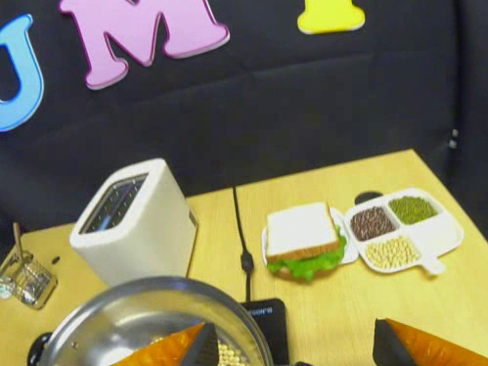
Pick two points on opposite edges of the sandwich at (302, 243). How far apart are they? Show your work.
Physical span ~ 10.5 cm
Edges: (265, 252), (340, 234)
Span in the image = sqrt((340 - 265)**2 + (252 - 234)**2) = 77 px
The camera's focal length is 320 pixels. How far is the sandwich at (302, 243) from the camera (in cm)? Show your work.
Depth = focal length * physical span / span in the image = 320 * 10.5 / 77 = 43.6 cm
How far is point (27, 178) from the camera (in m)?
0.687
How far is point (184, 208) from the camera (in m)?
0.545
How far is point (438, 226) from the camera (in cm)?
42.6
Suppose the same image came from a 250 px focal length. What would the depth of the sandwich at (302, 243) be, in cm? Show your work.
Depth = focal length * physical span / span in the image = 250 * 10.5 / 77 = 34.1 cm
